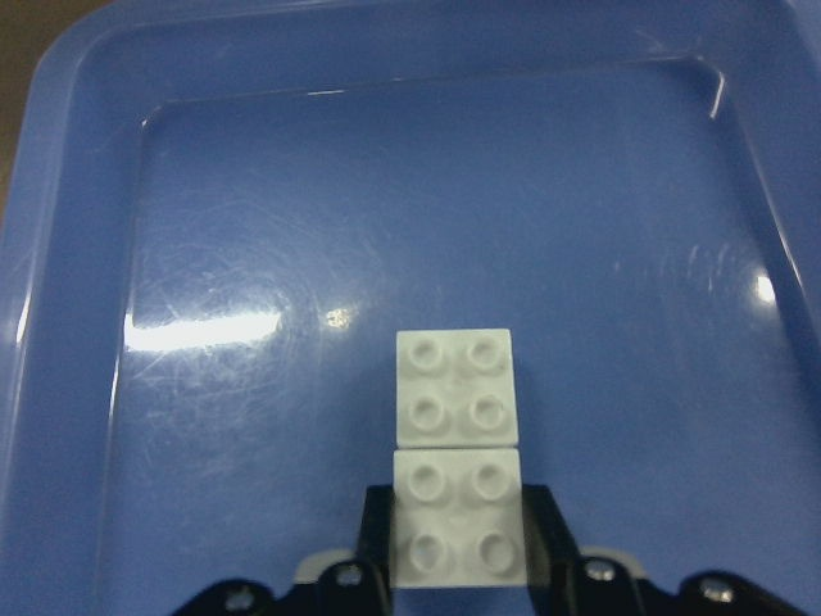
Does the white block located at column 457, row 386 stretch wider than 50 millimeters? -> no
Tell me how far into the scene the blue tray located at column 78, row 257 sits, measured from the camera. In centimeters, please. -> 18.3 centimeters
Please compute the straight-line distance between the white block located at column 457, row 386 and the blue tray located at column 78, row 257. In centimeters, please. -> 12.2 centimeters
